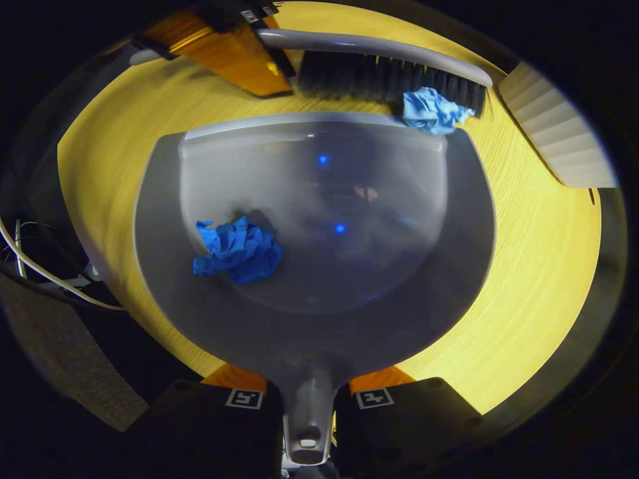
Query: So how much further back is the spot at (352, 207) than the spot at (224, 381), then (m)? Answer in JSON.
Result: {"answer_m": 0.072}
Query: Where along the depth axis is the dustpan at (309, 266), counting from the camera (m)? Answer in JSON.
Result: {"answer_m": 0.142}
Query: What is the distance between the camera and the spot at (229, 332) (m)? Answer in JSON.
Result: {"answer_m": 0.109}
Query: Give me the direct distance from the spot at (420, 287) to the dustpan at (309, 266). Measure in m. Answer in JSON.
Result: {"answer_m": 0.079}
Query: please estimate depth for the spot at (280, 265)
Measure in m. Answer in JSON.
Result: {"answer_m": 0.143}
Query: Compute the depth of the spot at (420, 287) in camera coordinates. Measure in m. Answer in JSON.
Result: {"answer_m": 0.132}
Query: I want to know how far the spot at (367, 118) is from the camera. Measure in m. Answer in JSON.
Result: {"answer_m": 0.136}
